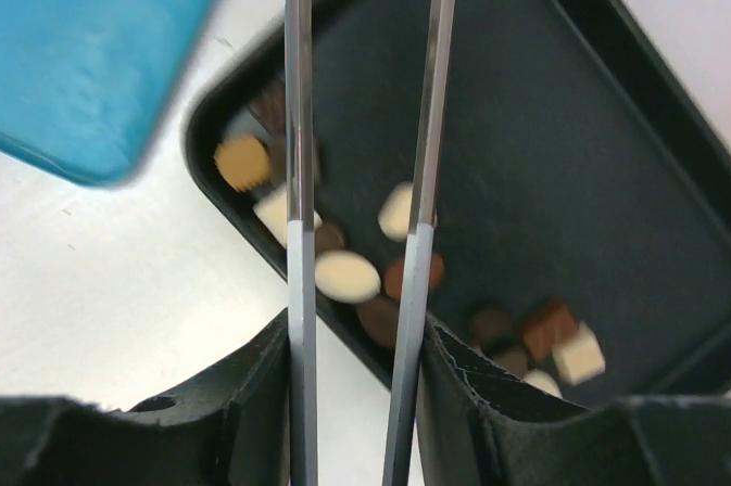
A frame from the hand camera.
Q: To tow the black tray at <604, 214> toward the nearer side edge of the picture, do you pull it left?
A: No.
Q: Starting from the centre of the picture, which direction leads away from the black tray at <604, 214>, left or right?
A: Left.
